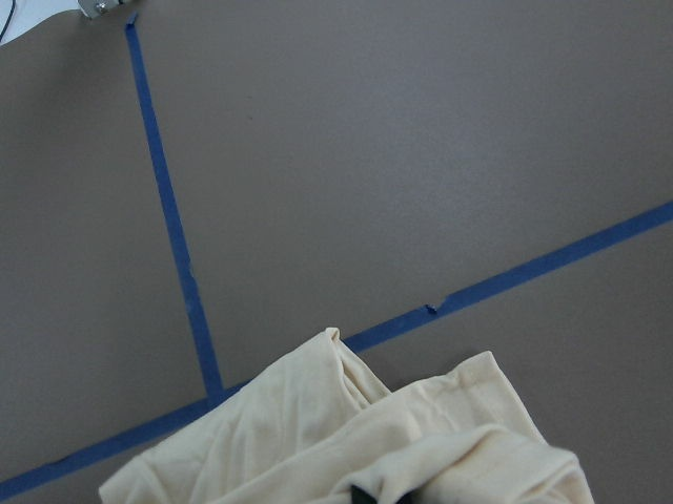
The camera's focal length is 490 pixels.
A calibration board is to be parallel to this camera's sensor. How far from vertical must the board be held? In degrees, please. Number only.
61

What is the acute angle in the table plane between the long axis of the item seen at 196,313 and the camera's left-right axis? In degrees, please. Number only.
71

